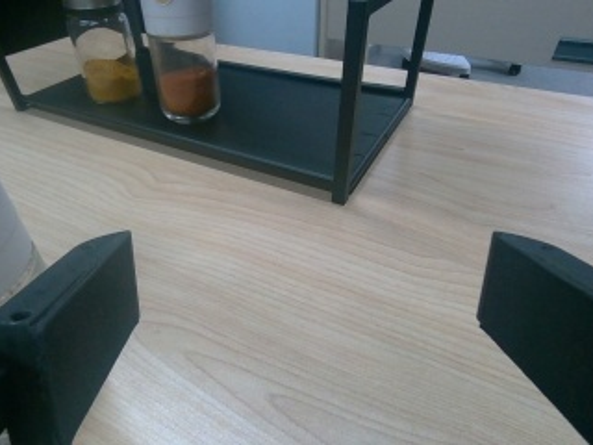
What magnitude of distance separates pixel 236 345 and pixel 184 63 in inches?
9.67

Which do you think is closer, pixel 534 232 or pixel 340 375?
pixel 340 375

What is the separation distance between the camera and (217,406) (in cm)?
17.9

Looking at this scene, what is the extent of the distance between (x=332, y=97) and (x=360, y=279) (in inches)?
9.92

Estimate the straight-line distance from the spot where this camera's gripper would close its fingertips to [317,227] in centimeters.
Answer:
16.5

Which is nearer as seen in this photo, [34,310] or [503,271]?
[34,310]

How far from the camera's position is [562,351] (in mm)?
77

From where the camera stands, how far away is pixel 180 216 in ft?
0.936

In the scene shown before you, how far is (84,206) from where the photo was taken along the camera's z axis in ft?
0.961

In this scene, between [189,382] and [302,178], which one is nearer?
[189,382]

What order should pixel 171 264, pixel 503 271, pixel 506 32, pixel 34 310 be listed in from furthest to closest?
pixel 506 32, pixel 171 264, pixel 503 271, pixel 34 310

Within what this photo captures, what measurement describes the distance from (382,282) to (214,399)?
0.115 meters

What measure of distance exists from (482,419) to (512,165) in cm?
23.0

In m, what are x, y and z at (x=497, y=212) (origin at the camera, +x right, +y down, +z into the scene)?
(0.141, -0.007, 0.293)

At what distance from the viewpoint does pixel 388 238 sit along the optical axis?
26.9cm

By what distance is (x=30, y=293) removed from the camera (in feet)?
0.214

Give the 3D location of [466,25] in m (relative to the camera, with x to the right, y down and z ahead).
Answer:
(0.535, -0.625, 1.305)

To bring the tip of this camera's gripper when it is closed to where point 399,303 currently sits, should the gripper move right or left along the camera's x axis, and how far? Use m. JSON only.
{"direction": "right", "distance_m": 0.055}

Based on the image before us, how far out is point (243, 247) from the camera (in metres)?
0.261

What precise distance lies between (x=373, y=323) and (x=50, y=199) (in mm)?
255

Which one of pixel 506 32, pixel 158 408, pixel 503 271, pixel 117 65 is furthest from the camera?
pixel 506 32

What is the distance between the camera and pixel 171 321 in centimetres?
21.4

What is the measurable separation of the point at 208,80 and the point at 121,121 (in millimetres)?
96

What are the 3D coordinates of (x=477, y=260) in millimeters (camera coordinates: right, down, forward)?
(111, 23, 255)

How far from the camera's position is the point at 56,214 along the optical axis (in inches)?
11.27

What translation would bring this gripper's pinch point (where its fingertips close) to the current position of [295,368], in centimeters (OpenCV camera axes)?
(-0.3, 6.4, 8.2)

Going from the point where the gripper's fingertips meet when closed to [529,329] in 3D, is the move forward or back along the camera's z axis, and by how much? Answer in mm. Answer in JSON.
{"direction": "back", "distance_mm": 28}
